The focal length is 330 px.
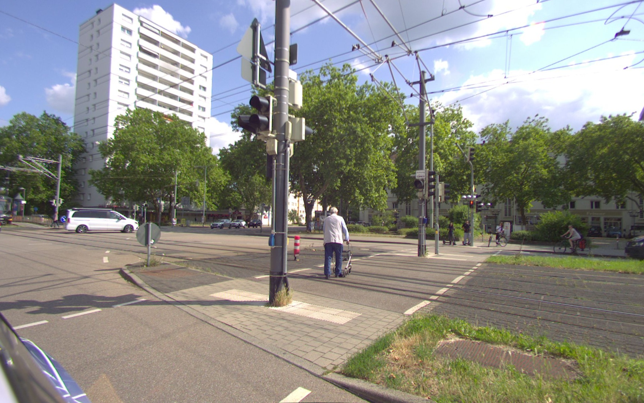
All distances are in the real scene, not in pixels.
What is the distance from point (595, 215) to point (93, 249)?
79775 millimetres

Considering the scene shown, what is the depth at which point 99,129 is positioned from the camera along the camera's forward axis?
72.8m

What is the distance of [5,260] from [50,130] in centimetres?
7708

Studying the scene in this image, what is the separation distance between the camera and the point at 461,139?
6075 centimetres

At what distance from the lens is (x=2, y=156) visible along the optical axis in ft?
213

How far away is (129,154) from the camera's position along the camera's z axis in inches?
2209

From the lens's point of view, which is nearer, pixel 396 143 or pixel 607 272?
pixel 607 272

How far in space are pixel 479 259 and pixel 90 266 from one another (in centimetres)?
1380

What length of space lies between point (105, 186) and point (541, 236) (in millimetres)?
61656

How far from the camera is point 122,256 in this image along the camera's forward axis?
12.5 meters

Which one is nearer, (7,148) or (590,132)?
(590,132)

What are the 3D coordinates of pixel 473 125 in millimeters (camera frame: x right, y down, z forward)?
(29260, -13599, 62737)

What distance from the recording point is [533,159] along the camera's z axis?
47526mm

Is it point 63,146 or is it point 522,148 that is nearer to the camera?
point 522,148

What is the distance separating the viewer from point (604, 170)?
4545 centimetres

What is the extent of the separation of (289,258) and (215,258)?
273cm

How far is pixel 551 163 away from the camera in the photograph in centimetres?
4702

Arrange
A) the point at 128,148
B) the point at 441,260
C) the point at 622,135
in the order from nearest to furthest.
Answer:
the point at 441,260, the point at 622,135, the point at 128,148

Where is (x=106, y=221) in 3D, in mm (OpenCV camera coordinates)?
(-17044, 1673, 27033)

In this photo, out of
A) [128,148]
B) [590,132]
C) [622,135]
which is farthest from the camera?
[128,148]

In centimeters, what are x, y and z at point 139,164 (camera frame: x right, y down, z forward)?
(-3012, -585, 5688)

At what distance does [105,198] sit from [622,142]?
257ft

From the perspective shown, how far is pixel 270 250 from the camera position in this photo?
53.0 ft
